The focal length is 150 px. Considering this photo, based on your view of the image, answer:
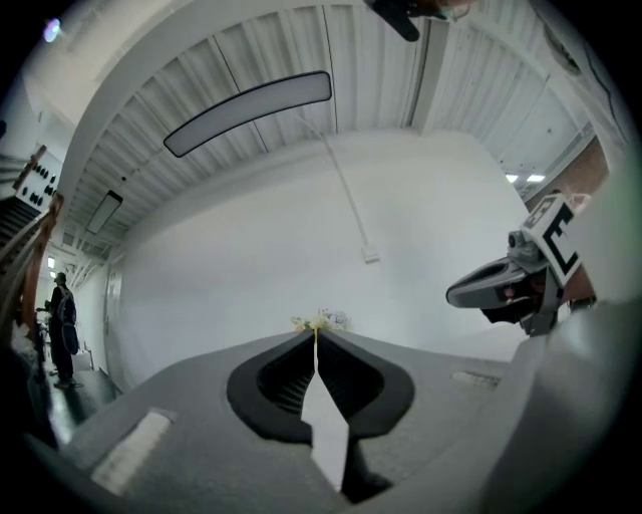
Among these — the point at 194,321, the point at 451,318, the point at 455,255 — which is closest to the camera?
the point at 451,318

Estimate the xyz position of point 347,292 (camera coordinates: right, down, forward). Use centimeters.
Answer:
(15.8, 21.3, 83.1)

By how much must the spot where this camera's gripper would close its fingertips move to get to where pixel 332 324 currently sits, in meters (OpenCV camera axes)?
(0.037, 0.189, 0.386)

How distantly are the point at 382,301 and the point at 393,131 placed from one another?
1.698 metres

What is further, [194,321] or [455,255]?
[194,321]

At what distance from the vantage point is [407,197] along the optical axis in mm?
972

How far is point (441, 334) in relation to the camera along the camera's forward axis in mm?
667

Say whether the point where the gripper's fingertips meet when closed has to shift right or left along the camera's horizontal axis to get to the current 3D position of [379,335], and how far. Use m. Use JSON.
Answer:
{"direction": "right", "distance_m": 0.317}

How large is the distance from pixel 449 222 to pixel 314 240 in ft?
3.187

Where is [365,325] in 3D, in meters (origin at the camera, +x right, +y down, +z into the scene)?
(0.250, 0.386, 0.759)

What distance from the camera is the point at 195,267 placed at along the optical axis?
3.398ft

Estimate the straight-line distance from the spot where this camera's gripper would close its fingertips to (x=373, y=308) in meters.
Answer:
0.772

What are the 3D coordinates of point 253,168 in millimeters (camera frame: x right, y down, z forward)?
(-650, -854, 1300)

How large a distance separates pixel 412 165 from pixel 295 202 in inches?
41.24

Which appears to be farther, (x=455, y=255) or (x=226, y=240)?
(x=226, y=240)

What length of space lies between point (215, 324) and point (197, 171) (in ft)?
5.319

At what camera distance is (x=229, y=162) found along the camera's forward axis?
1.342m

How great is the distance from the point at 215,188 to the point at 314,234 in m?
1.225

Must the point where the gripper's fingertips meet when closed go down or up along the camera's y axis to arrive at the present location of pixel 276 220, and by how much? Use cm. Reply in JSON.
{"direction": "up", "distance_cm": 30.3}

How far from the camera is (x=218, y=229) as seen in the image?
111.7 centimetres

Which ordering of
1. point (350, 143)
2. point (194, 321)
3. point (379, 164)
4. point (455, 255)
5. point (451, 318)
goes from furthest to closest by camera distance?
point (350, 143) > point (379, 164) > point (194, 321) > point (455, 255) > point (451, 318)

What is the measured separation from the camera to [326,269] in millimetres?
891

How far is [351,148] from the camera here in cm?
120.8

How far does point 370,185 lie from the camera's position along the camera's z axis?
1.044m

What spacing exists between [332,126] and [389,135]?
0.590 m

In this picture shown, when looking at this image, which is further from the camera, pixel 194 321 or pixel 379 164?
pixel 379 164

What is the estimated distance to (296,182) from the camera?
3.766 ft
